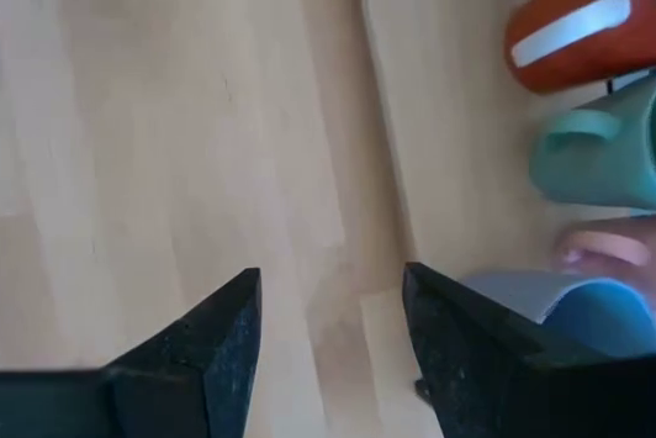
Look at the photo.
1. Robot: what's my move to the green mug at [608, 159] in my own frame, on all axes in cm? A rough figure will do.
To get to the green mug at [608, 159]: 18 cm to the right, 1 cm up and 15 cm forward.
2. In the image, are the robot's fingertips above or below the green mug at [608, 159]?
In the image, the robot's fingertips are below the green mug at [608, 159].
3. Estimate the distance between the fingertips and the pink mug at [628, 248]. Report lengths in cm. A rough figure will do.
Something like 24 cm.
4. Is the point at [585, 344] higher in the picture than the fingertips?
No.
